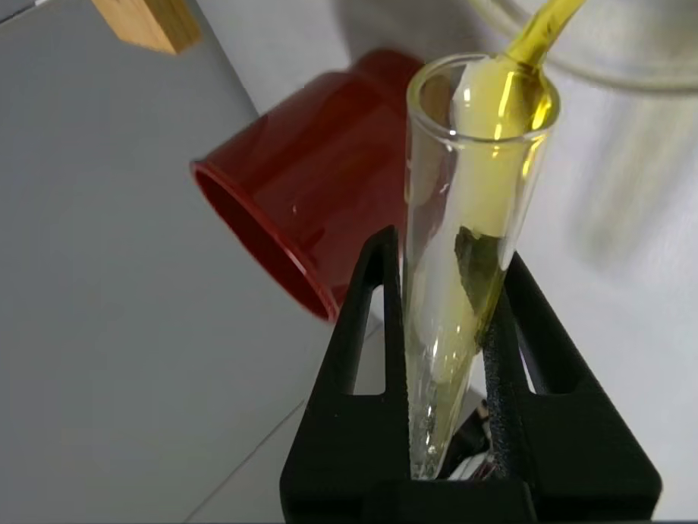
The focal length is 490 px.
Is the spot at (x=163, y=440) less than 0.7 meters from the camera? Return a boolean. True
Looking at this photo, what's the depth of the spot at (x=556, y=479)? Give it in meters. 0.064 meters.
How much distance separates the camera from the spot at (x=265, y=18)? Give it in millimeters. 267 millimeters.
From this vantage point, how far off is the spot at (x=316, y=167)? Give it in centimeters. 16.9 centimeters.
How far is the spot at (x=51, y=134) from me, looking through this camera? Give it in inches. 12.3 inches.
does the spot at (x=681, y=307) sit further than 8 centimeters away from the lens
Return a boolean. True
